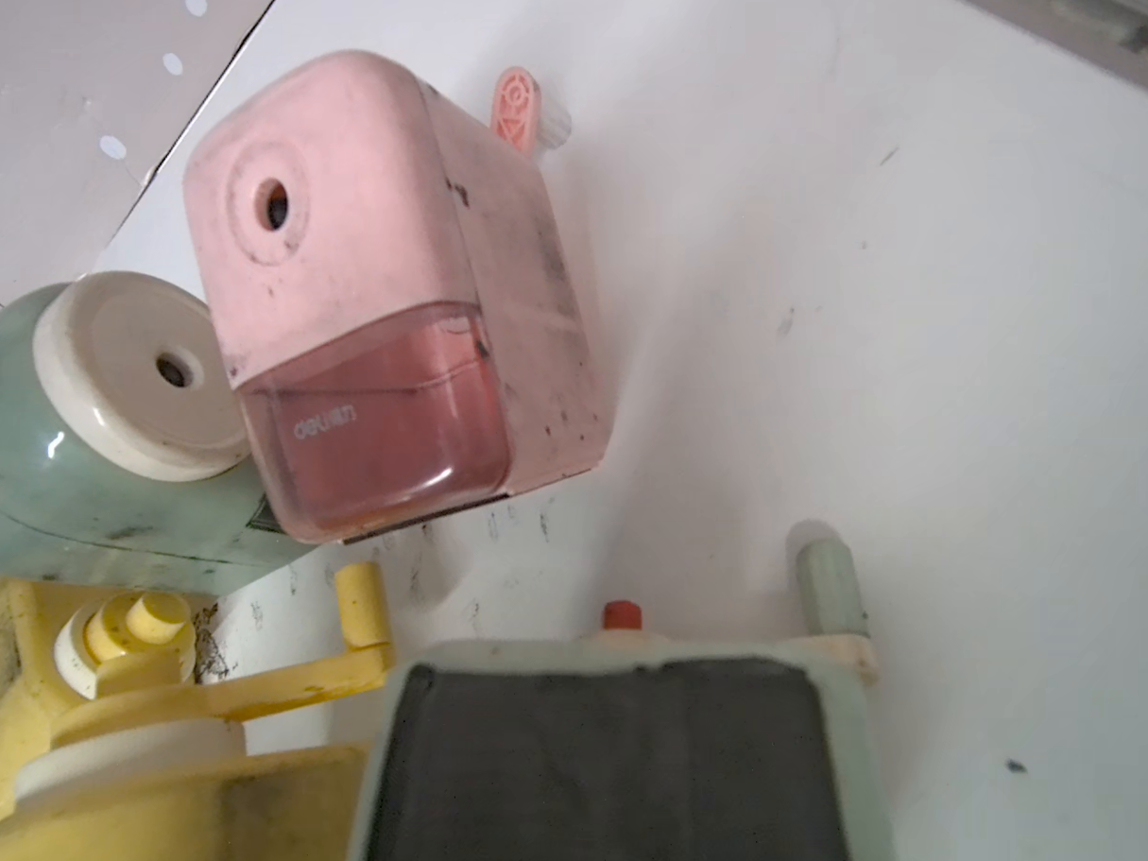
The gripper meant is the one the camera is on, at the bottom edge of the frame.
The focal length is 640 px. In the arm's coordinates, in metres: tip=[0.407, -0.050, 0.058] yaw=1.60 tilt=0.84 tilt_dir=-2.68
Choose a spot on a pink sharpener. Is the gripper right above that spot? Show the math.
Pink sharpener: at (394, 316)
Where the gripper would land: (718, 806)
Error right in the image ~ -0.033 m
Error up in the image ~ 0.080 m
Image right, in the arm's axes = (cos(yaw), sin(yaw)) = (cos(1.60), sin(1.60)) = (-0.029, 1.000)
Image up, in the arm's axes = (-sin(yaw), cos(yaw)) = (-1.000, -0.029)
Move = error right * image right + error up * image up = -0.033 * (-0.029, 1.000) + 0.080 * (-1.000, -0.029) = (-0.079, -0.035) m
Target = tip + move = (0.407, -0.050) + (-0.079, -0.035) = (0.328, -0.085) m
Distance to move = sqrt((-0.079)**2 + (-0.035)**2) = 0.086 m
Lined up (within 0.02 m)? 0.086 >= 0.02, so no
